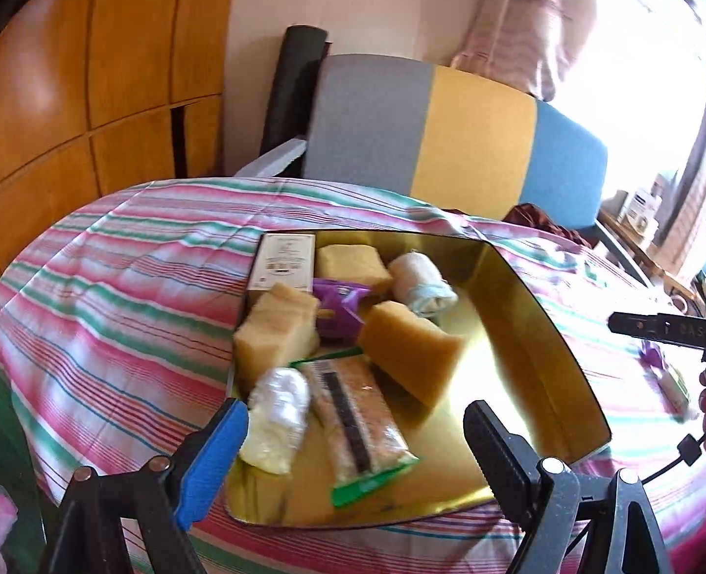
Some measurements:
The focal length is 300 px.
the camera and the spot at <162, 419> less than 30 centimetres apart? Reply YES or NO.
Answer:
YES
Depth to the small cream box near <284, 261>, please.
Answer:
26.7 centimetres
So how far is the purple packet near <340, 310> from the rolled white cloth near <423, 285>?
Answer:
8.6 centimetres
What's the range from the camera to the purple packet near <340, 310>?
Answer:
25.7 centimetres
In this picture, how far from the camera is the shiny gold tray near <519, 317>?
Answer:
29.3 centimetres
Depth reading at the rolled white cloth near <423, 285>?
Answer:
28.4 centimetres
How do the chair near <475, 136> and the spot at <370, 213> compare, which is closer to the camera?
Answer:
the spot at <370, 213>
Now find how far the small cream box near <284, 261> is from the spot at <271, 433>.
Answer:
15.5 centimetres
